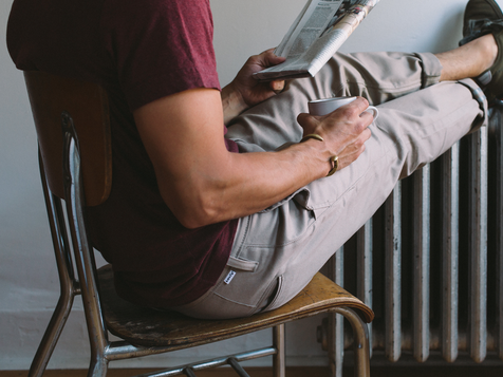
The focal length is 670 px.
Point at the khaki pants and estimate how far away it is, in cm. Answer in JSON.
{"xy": [346, 192], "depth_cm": 115.9}
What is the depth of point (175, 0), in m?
0.902
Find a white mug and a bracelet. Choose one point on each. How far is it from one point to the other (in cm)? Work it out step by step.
White mug: pixel (333, 106), depth ≈ 118.5 cm
Bracelet: pixel (331, 158), depth ≈ 112.8 cm
Difference in the image plane ≈ 9.5 cm
Depth difference = 118.5 - 112.8 = 5.7 cm
Distance = √(difference in the image plane² + depth difference²) = √(9.5² + 5.7²) = 11.1 cm
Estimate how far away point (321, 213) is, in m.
1.127
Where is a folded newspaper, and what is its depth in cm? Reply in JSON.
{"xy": [325, 24], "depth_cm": 123.7}
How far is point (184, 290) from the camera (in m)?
1.053
